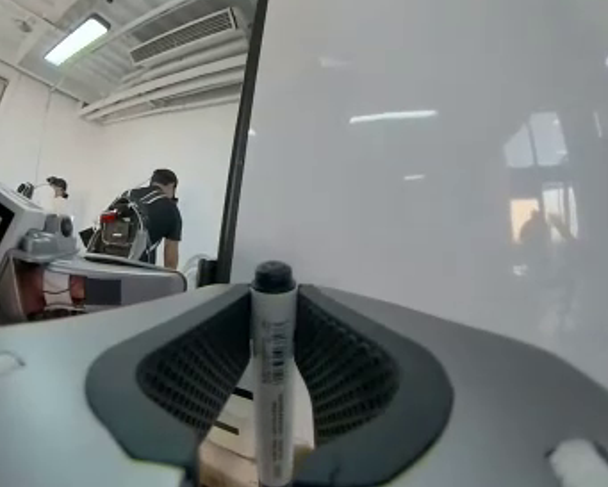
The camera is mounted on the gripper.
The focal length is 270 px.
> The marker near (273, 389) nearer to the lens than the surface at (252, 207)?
Yes
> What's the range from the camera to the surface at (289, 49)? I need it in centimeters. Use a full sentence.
The z-distance from the camera to the surface at (289, 49) is 27.8cm.
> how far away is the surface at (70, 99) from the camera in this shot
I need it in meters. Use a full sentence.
The surface at (70, 99) lies at roughly 2.595m from the camera.
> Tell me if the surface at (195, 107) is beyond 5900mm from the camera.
No
